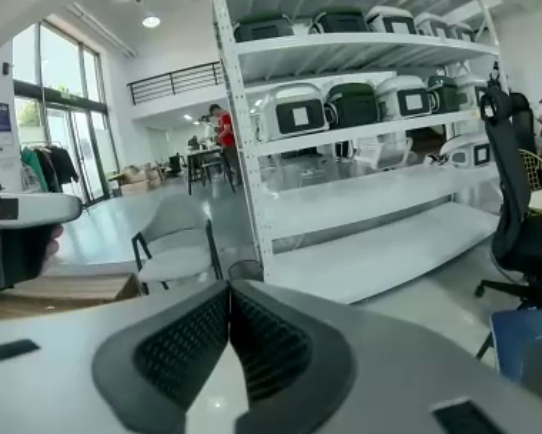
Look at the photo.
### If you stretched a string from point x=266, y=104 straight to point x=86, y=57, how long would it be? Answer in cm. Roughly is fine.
697

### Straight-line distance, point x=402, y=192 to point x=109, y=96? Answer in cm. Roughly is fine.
733

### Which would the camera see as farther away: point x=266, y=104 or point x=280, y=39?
point x=266, y=104

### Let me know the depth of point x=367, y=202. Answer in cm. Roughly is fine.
112

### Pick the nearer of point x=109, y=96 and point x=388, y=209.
point x=388, y=209

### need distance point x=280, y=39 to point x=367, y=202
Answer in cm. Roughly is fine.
88

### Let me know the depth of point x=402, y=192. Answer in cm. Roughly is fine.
116

